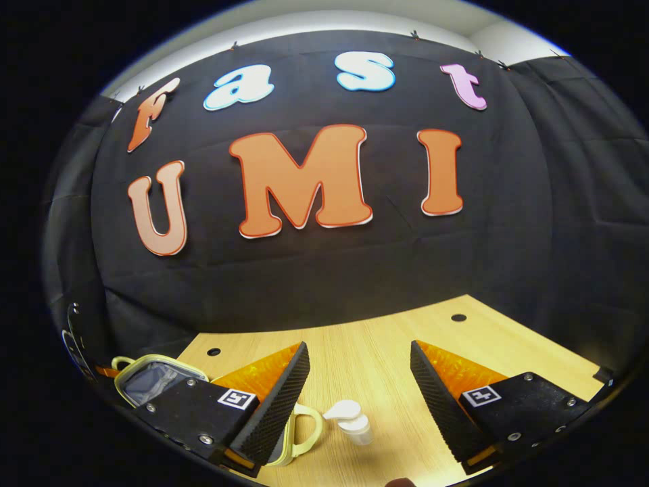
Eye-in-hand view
Seen from the camera, the table at pixel 380,338 lies at a depth of 55.6cm.
From point 472,139 to the table at pixel 380,338 it is 77.8cm.
The distance of point 338,221 from point 391,138 is about 29.6cm.
The photo places point 478,149 at a depth of 51.6cm.
The distance between the camera and point 193,243 comes out to 54.9cm.
Relative to the camera, point 391,138 sits at a depth of 49.8cm.
